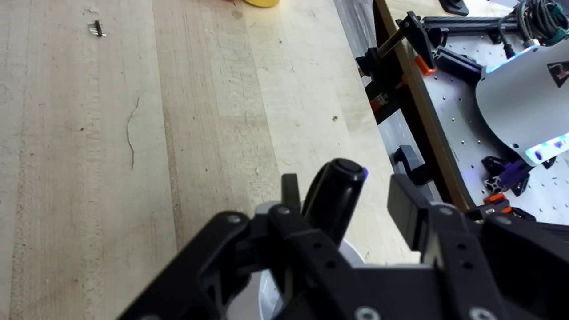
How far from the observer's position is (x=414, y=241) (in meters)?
0.139

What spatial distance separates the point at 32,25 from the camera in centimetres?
25.7

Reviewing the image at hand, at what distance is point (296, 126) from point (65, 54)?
0.202m

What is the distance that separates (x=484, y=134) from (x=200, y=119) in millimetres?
472

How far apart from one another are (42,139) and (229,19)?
209mm

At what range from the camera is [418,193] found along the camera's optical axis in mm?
144

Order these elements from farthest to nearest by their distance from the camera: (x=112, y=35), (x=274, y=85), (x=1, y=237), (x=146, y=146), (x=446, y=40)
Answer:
(x=446, y=40)
(x=274, y=85)
(x=112, y=35)
(x=146, y=146)
(x=1, y=237)

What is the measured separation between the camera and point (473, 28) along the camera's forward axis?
2.077ft

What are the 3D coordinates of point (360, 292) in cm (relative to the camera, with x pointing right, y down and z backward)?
(1.7, 3.1, -7.5)

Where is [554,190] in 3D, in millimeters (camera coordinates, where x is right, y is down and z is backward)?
(458, 51, -556)

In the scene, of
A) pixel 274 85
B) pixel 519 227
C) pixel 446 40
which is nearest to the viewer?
pixel 519 227

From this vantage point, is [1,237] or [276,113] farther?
[276,113]

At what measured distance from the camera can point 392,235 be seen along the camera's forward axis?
31.6 cm

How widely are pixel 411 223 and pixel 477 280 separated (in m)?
0.059

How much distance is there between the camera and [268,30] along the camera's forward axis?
36.1 cm

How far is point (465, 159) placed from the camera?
1.610 ft

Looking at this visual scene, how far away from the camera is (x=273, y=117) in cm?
31.5

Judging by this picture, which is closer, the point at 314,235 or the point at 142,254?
the point at 314,235

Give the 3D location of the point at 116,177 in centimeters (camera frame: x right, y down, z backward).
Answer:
(-12.3, 1.2, -23.7)

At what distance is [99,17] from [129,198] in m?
0.167

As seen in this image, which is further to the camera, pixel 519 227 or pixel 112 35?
pixel 112 35

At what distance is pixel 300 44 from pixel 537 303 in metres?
0.328

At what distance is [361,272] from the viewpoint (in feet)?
0.310
